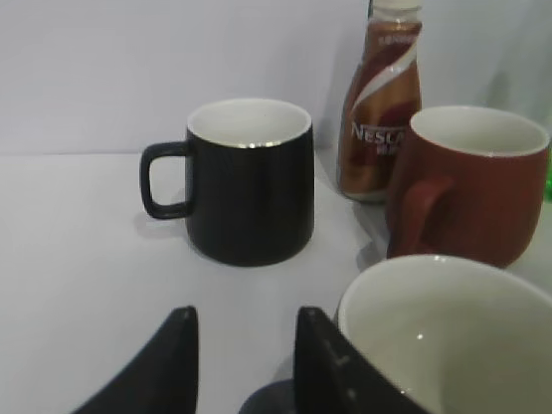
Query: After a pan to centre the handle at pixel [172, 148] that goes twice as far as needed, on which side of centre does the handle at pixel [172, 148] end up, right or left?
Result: right
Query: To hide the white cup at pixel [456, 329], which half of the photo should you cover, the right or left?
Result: right
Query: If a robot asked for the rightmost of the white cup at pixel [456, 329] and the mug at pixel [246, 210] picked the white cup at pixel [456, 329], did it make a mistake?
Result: no
